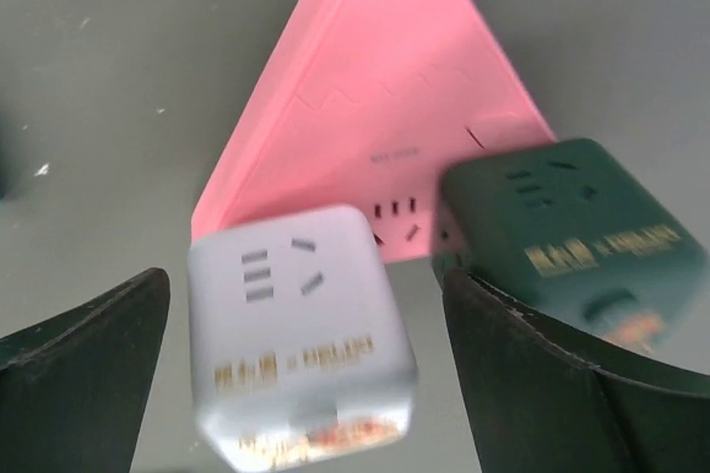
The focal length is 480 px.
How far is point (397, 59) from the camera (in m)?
0.132
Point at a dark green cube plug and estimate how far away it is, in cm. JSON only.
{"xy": [575, 233], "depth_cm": 12.9}
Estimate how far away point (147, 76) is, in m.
0.167
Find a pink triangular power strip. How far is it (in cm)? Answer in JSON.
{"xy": [379, 98], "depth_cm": 13.8}
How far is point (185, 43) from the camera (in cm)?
16.3
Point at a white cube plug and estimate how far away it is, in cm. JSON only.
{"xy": [299, 337], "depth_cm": 12.0}
